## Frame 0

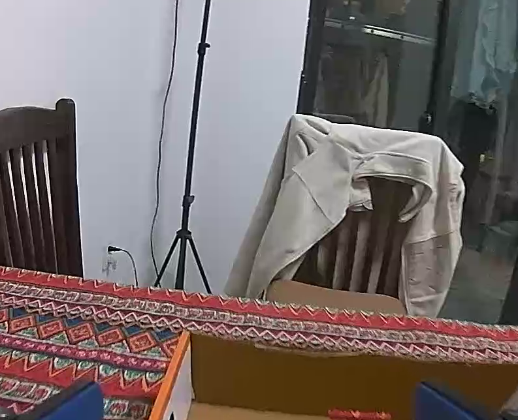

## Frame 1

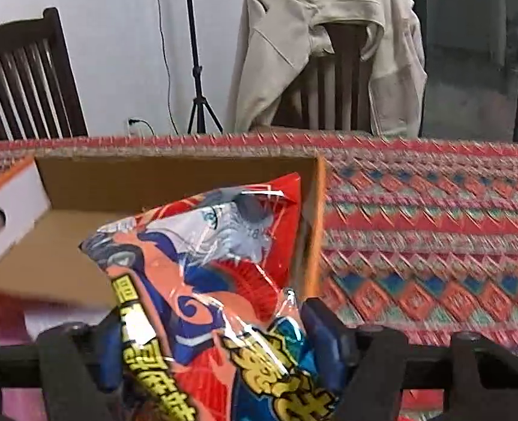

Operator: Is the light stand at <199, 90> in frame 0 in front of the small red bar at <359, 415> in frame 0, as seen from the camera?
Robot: no
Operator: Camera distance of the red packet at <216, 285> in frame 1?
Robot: ~132 millimetres
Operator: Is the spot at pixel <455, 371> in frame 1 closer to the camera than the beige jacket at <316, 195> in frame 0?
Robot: yes
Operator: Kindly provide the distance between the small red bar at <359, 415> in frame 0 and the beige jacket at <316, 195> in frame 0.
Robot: ~867 millimetres
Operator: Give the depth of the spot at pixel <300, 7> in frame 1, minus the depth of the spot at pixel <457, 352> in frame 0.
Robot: 596 millimetres
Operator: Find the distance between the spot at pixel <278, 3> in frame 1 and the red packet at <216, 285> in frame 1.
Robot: ~1182 millimetres
